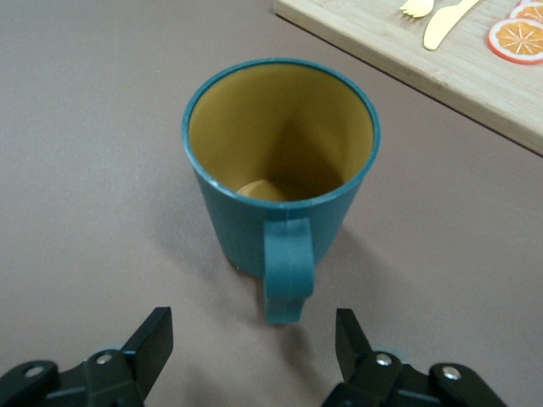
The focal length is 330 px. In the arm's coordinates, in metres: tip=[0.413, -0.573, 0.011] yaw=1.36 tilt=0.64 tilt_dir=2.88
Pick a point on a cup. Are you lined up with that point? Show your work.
Cup: at (280, 170)
Where the gripper would land if lowered vertically: (254, 339)
Error right in the image ≈ 0.017 m
Error up in the image ≈ 0.109 m
Image right, in the arm's axes = (cos(yaw), sin(yaw)) = (cos(1.36), sin(1.36)) = (0.209, 0.978)
Image up, in the arm's axes = (-sin(yaw), cos(yaw)) = (-0.978, 0.209)
Move = error right · image right + error up · image up = 0.017 · (0.209, 0.978) + 0.109 · (-0.978, 0.209) = (-0.103, 0.039) m
Target = tip + move = (0.413, -0.573) + (-0.103, 0.039) = (0.310, -0.534) m
Length of the move = √((-0.103)² + 0.039²) = 0.110 m
Lined up (within 0.02 m)? 0.110 ≥ 0.02, so no
